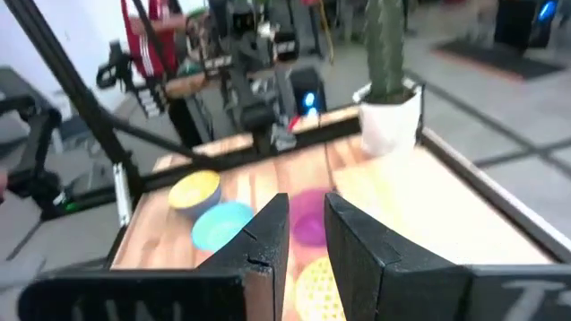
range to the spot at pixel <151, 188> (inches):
28
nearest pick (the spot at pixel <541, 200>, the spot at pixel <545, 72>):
spot at pixel <541, 200>
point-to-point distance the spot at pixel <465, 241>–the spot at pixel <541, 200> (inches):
55
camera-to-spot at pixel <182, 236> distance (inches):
22
